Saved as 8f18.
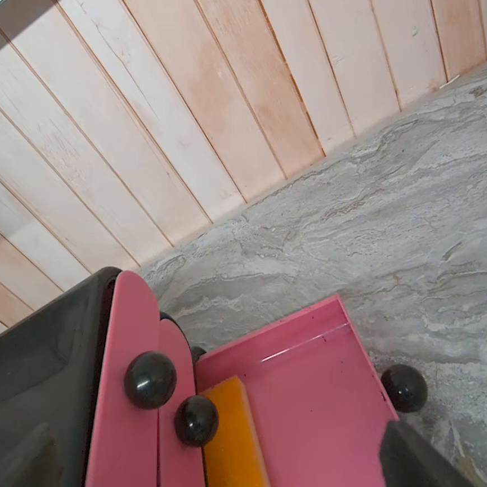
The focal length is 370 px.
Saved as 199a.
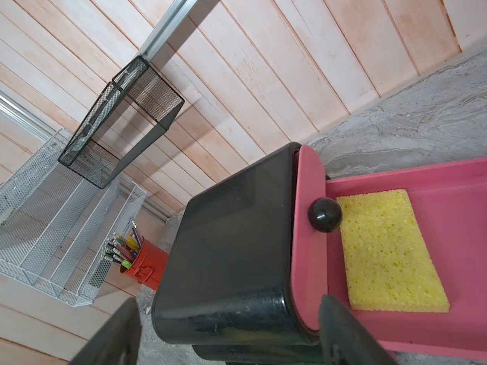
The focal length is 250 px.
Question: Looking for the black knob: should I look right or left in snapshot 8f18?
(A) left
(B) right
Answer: (A)

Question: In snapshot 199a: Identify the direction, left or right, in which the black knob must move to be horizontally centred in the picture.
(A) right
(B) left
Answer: (B)

